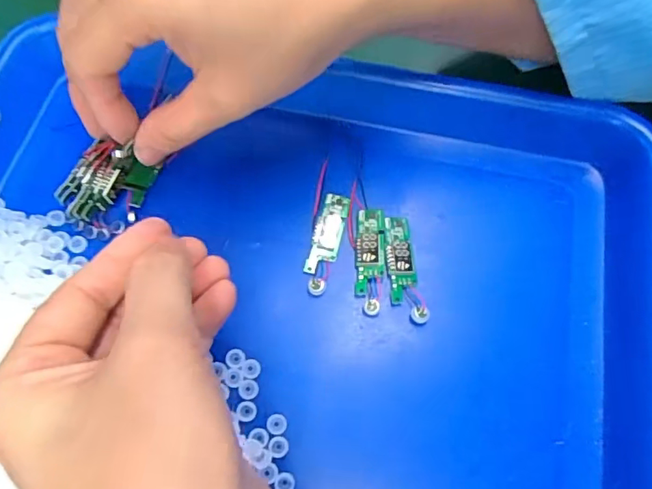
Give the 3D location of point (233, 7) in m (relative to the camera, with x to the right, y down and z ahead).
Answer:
(-0.030, -0.078, 0.170)

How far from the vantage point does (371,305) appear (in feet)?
0.74

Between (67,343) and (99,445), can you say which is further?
(67,343)

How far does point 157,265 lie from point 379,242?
4.47 inches

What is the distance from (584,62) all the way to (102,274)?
215 millimetres

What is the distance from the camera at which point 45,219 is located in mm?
244

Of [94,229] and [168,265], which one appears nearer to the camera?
[168,265]

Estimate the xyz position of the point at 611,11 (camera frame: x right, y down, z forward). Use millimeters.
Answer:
(115, -94, 208)

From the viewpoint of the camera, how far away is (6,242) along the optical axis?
0.772 ft

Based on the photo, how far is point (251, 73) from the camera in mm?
184

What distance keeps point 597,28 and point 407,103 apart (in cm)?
8.7

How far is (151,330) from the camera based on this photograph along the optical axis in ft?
0.44

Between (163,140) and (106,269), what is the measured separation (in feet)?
0.22

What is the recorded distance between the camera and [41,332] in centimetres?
15.0

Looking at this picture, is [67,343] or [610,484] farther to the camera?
[610,484]

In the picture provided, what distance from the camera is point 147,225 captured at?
0.18 metres

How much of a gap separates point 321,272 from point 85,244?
0.11 meters

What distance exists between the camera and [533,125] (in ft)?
0.83

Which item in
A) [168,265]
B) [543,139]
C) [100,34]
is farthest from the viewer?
[543,139]

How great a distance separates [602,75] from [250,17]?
0.16m

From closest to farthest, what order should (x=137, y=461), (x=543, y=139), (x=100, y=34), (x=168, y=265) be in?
1. (x=137, y=461)
2. (x=168, y=265)
3. (x=100, y=34)
4. (x=543, y=139)

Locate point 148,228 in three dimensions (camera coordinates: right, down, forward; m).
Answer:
(-0.063, -0.006, 0.183)

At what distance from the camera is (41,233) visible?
23.9 centimetres
